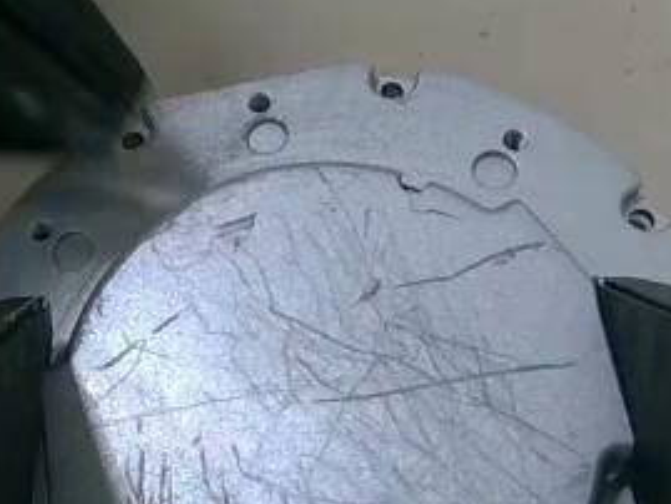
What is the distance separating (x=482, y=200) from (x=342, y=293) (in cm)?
1.9

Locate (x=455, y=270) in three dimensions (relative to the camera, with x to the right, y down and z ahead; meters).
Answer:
(0.013, 0.002, 0.107)

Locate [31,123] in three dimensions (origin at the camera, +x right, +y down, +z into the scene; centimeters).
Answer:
(-2.9, -1.2, 9.1)

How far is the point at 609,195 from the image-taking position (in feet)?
0.36

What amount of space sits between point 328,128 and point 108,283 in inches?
1.19

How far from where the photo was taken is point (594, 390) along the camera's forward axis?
10.2 centimetres

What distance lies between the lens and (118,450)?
0.10 m

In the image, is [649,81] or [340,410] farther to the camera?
[649,81]

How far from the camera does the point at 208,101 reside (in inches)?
4.41

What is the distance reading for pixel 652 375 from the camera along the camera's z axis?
0.10 metres

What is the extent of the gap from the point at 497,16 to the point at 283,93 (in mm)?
56

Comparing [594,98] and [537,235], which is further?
[594,98]

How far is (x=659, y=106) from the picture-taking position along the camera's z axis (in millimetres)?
150

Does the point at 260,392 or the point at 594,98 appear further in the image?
the point at 594,98

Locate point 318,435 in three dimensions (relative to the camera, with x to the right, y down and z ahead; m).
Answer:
(-0.002, 0.019, 0.100)

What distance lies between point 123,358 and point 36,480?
0.01 metres

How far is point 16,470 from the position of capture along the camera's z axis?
0.09m

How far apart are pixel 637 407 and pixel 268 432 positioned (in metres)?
0.04

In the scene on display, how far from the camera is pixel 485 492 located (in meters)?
0.10

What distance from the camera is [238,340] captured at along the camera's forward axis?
0.338 feet
